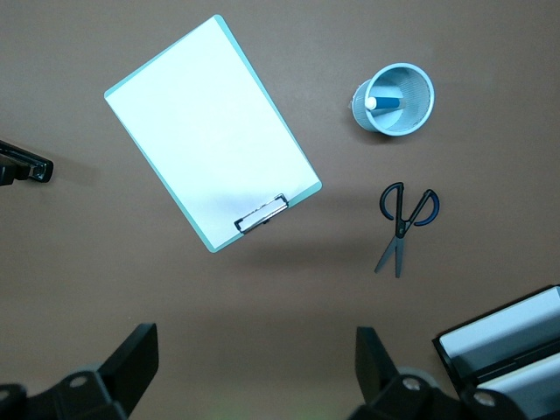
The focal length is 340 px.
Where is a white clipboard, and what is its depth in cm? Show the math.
Pixel: (197, 109)
Endpoints: (160, 53), (269, 217)
Span in the image = sqrt((269 - 160)^2 + (217 - 53)^2) = 197 px
True span ≈ 30.5 cm
Distance = focal length * true span / span in the image = 340 * 30.5 / 197 = 52.6 cm
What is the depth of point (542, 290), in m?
0.58
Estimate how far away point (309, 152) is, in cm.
54.4
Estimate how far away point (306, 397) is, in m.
0.64
